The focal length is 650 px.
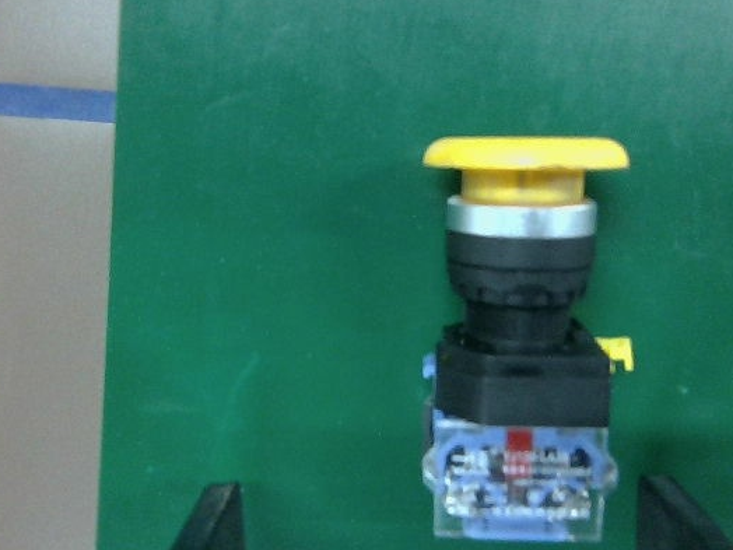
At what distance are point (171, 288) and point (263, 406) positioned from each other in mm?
33

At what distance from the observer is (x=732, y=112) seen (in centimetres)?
13.6

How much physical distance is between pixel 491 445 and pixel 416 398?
0.077 ft

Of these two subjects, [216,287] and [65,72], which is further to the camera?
[65,72]

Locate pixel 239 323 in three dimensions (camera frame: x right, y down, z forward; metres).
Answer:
(-0.028, 0.011, 0.146)

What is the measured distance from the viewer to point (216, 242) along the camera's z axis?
144 mm

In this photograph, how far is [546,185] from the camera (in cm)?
11.8

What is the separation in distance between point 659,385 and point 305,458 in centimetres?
8.1

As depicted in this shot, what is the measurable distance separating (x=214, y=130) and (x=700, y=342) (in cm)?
11.6

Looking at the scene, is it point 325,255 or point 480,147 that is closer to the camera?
point 480,147

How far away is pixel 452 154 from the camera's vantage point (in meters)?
0.12

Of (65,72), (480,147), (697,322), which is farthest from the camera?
(65,72)

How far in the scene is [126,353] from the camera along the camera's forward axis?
0.15 m

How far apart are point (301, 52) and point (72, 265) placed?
0.401ft

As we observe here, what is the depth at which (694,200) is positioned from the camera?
13.8 cm

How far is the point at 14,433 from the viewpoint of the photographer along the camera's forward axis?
22.5cm

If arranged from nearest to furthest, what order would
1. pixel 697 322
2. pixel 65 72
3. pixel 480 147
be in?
pixel 480 147
pixel 697 322
pixel 65 72

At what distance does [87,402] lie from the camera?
223 mm

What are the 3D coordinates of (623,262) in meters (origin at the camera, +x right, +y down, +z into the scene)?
(0.056, -0.003, 0.139)

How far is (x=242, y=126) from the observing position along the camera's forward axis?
14.0 cm

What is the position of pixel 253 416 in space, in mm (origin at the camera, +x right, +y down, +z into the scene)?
(-25, 32, 148)

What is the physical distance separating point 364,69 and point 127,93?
5.1cm
